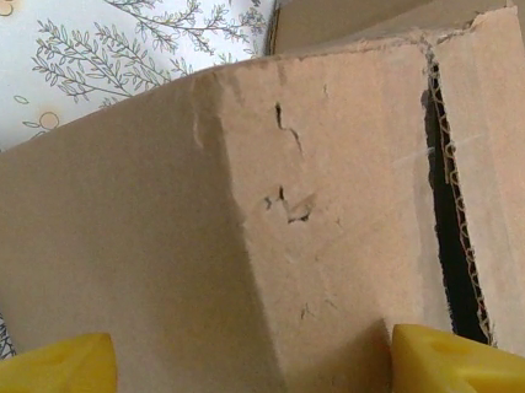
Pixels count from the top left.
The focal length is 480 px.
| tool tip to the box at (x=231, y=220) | 3.6 centimetres |
